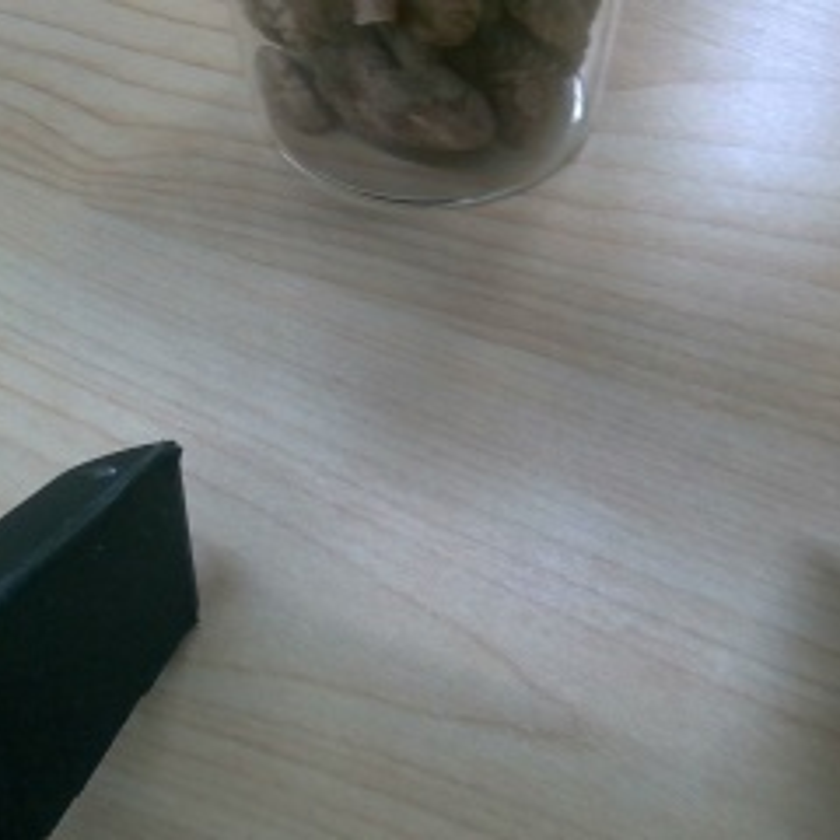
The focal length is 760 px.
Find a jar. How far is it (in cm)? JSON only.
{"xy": [425, 96], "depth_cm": 11.3}
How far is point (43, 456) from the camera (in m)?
0.105
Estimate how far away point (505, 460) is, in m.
0.109
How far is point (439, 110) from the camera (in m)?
0.115
